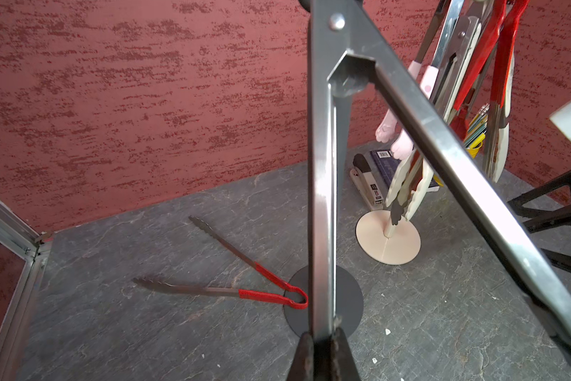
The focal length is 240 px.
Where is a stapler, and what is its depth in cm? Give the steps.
Pixel: (367, 179)
Opposite edges: (353, 159), (377, 209)
Apparent span = √((377 − 353)² + (209 − 159)²) = 55 px
Actual span ≈ 14.0 cm
Distance from the camera = focal length × actual span ÷ apparent span = 240 × 14.0 ÷ 55 = 61.1 cm
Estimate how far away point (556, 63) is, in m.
0.59
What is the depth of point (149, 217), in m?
0.54
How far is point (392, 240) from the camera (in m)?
0.52
